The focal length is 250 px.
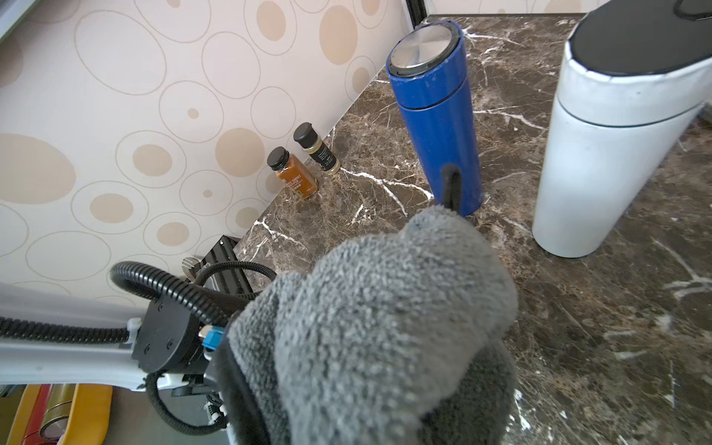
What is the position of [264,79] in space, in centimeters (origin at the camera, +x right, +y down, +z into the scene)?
(-18.8, -27.5, 51.7)

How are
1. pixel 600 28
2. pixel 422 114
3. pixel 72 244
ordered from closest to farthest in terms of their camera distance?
pixel 600 28 → pixel 422 114 → pixel 72 244

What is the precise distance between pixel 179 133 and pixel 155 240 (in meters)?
0.224

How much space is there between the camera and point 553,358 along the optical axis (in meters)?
0.249

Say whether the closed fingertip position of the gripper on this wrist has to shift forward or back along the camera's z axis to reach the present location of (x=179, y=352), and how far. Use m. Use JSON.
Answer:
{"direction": "forward", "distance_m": 0.067}

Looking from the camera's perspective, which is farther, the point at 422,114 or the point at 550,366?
the point at 550,366

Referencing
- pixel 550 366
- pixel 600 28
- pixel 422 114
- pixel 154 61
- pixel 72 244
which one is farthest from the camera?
pixel 72 244

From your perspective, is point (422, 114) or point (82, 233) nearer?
point (422, 114)

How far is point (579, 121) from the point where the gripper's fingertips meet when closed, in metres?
0.175

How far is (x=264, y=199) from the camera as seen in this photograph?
642mm

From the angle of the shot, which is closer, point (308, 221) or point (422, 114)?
point (422, 114)

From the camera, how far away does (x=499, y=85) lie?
1.381ft

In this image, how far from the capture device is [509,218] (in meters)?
0.325

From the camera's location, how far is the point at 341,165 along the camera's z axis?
524mm

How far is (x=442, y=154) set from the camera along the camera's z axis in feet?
0.839

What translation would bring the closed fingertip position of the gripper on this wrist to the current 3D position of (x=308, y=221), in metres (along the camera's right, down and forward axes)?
(-0.092, -0.049, 0.405)

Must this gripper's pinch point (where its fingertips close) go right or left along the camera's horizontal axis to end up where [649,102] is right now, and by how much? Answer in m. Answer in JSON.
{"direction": "right", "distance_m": 0.140}

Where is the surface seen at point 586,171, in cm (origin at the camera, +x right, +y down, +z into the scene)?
(15.7, -3.1, 16.8)

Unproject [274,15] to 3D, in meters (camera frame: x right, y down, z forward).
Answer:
(-0.154, -0.370, 0.479)

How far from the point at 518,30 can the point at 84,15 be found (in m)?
0.688

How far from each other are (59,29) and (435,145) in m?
0.523

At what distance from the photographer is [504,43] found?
0.456 m

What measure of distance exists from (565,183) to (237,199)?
0.604 m

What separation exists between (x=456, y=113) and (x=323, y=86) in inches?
18.28

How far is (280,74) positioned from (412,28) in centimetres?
38.9

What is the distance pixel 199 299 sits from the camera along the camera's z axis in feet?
0.510

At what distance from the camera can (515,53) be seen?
43.5 cm
